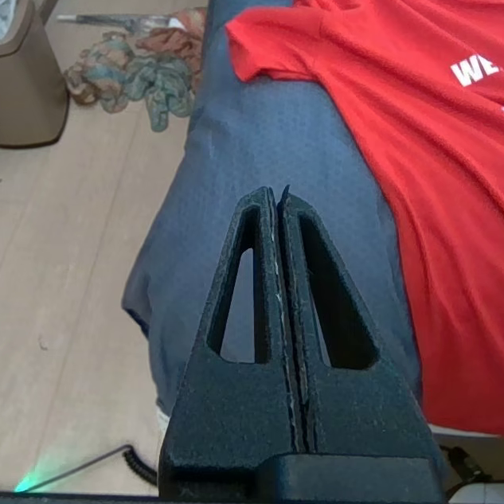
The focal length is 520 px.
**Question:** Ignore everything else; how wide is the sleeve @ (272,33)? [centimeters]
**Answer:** 8.9 cm.

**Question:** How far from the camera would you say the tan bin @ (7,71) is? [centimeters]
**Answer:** 111.2 cm.

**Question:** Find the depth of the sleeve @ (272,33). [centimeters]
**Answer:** 50.2 cm.

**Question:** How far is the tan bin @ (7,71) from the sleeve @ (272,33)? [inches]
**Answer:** 32.1 in.

